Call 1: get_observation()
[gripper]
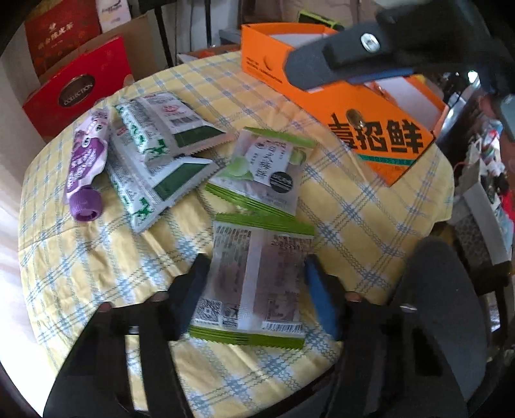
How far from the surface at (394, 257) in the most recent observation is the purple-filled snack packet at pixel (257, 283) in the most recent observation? It's about 10.9 cm.
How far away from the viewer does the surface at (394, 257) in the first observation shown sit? Around 12.5 cm.
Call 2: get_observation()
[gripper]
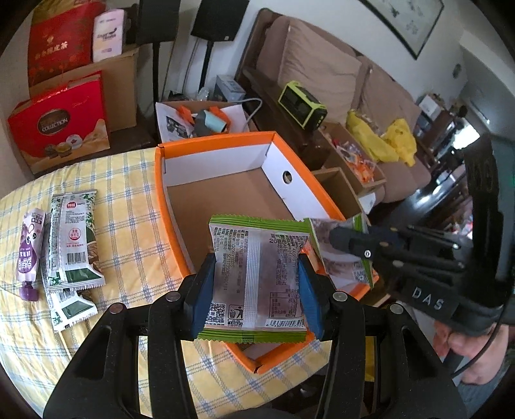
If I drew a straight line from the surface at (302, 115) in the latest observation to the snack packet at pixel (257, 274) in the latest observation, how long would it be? approx 51.2 cm
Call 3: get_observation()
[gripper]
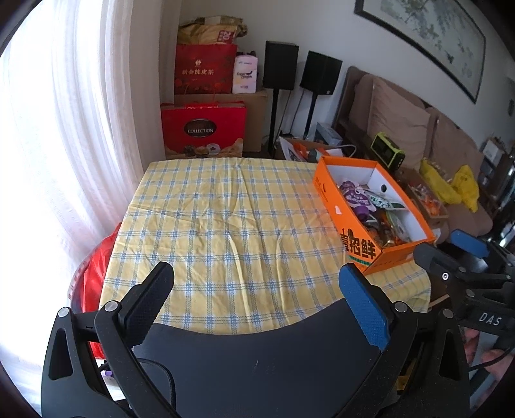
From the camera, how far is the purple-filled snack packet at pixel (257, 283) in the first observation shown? Roughly 10.9 cm from the viewpoint.
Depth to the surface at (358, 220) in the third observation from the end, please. Roughly 14.2 cm from the viewpoint.
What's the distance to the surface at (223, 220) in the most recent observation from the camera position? Maybe 33.7 cm.
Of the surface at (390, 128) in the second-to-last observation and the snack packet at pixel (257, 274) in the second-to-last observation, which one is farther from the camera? The surface at (390, 128) in the second-to-last observation is the more distant one.
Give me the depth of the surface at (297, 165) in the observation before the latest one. Its depth is about 26.5 cm.
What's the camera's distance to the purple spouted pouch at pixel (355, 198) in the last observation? Roughly 34.9 cm.
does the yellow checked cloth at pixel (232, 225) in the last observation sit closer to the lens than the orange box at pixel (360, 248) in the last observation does No
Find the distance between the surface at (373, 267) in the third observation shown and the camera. It's roughly 26.4 cm from the lens.
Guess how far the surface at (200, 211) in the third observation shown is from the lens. 34.9 cm.
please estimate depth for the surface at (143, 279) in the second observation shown About 18.6 cm from the camera.
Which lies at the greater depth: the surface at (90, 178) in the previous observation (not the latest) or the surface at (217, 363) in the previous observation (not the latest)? The surface at (90, 178) in the previous observation (not the latest) is more distant.
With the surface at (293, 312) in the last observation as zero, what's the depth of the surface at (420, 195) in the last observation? Around 47.2 cm deeper.
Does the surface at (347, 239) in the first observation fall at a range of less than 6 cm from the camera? No
